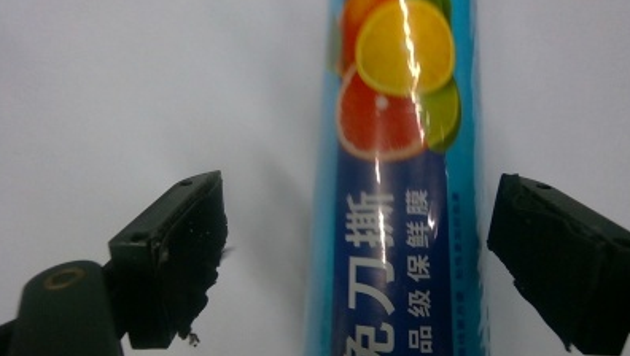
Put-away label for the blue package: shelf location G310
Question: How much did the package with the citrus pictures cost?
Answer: I can't tell its price from the photo.

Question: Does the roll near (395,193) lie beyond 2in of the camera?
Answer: Yep.

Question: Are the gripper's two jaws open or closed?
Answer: Open, spread apart

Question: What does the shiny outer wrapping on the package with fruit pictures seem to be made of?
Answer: Clear, glossy plastic

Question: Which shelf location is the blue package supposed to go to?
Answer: Shelf location G310

